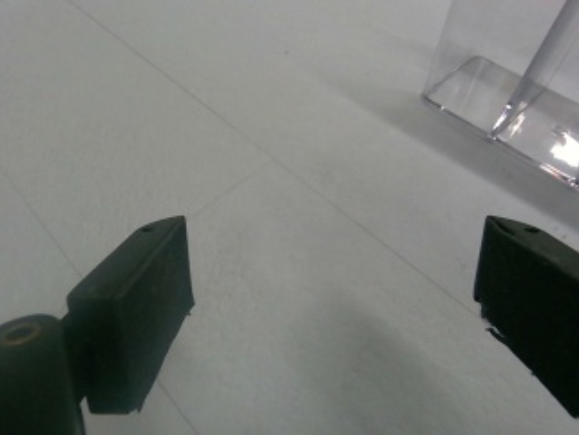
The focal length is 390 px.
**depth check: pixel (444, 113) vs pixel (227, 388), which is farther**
Pixel (444, 113)

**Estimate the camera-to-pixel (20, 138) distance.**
0.193 m

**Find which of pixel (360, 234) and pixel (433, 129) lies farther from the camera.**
Pixel (433, 129)

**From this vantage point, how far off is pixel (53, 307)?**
0.145 m

